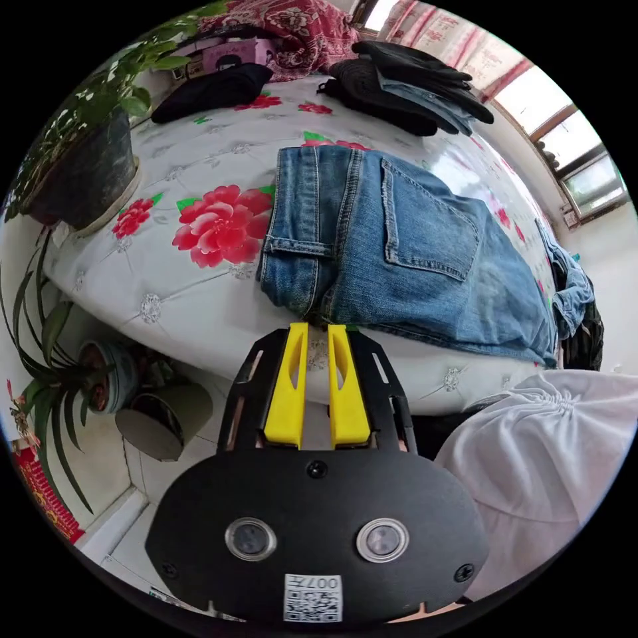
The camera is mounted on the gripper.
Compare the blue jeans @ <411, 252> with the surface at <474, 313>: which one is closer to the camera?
The closer one is the blue jeans @ <411, 252>.
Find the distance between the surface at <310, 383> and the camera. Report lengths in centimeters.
Maybe 18.1 cm.
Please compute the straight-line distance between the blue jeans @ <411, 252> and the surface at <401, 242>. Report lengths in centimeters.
1.5 cm or so.
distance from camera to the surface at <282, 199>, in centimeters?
Its depth is about 17.2 cm.
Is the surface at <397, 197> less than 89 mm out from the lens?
no
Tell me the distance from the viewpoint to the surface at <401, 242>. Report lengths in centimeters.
16.1 cm from the camera.
